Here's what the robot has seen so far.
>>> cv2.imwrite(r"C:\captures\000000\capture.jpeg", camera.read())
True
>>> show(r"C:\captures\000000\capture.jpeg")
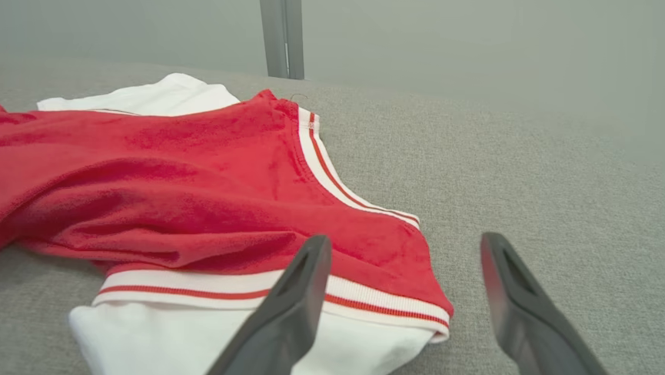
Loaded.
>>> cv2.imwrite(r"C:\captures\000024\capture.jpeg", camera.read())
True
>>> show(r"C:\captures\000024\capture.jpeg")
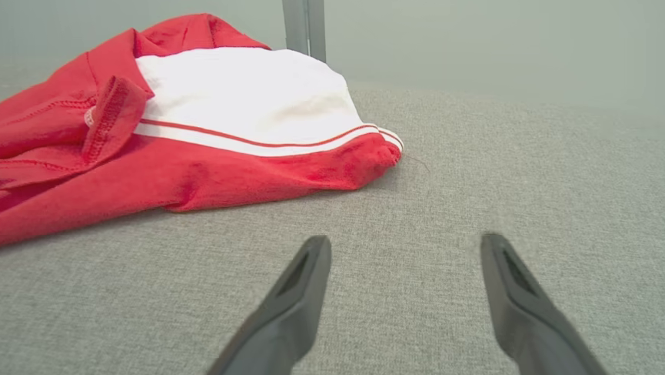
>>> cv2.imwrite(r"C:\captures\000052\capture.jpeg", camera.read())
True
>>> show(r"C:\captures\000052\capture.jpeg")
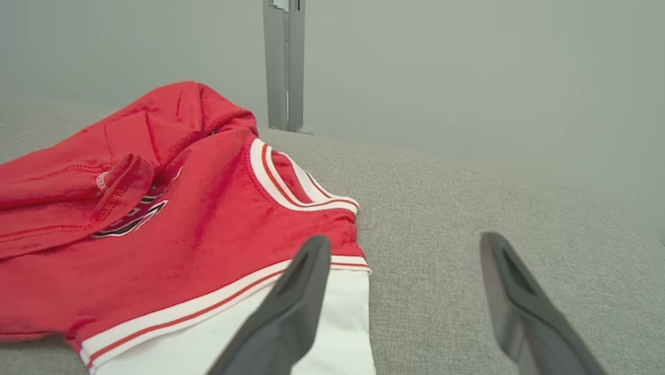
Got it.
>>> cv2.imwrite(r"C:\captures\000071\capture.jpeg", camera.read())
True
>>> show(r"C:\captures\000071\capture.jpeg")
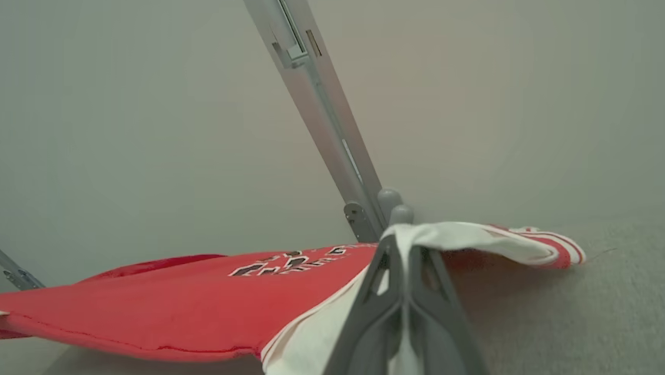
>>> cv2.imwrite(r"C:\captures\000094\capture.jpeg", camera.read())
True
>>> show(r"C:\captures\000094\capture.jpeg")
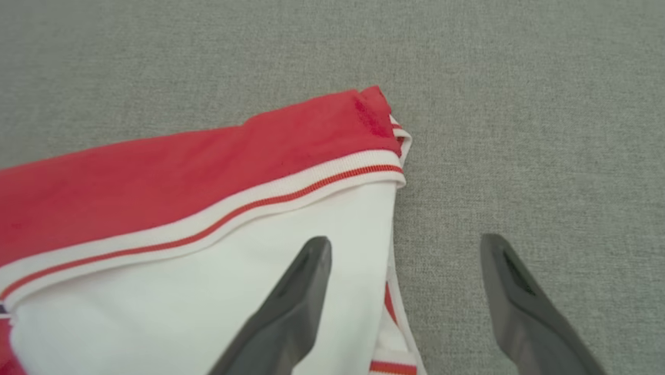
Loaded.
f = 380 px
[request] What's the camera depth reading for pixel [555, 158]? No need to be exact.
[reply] roughly 176 millimetres
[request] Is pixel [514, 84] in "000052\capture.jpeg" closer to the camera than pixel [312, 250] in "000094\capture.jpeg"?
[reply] no
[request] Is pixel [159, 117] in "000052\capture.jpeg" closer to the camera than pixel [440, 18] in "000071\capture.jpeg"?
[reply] yes
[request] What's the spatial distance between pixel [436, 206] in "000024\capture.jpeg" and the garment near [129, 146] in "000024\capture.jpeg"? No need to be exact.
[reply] roughly 192 millimetres
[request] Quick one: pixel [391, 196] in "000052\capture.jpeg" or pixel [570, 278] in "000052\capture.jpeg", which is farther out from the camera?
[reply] pixel [391, 196] in "000052\capture.jpeg"
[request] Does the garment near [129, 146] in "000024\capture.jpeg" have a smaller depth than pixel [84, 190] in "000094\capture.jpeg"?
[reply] no
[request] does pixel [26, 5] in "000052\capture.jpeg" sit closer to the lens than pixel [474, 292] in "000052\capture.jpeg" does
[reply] no
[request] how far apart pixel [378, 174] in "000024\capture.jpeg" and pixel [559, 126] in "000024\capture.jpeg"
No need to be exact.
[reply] roughly 219 millimetres
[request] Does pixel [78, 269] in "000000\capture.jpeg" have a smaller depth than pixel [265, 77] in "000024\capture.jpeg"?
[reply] yes
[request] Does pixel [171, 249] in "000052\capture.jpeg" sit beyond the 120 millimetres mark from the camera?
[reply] yes
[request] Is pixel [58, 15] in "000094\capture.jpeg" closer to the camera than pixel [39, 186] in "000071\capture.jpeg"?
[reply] yes
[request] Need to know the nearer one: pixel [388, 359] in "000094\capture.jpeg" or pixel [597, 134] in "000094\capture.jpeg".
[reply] pixel [388, 359] in "000094\capture.jpeg"
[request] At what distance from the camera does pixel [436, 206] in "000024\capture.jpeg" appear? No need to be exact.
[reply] roughly 240 millimetres
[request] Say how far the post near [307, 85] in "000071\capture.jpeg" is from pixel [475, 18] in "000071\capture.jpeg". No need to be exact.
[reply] roughly 239 millimetres
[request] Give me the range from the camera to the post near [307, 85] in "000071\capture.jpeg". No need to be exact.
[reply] roughly 554 millimetres
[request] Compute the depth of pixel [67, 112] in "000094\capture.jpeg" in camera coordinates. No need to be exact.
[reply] roughly 229 millimetres
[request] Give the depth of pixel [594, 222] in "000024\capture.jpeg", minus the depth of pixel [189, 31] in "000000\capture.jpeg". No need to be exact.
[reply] -557 millimetres
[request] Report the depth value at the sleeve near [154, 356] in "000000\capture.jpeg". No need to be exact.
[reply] roughly 151 millimetres
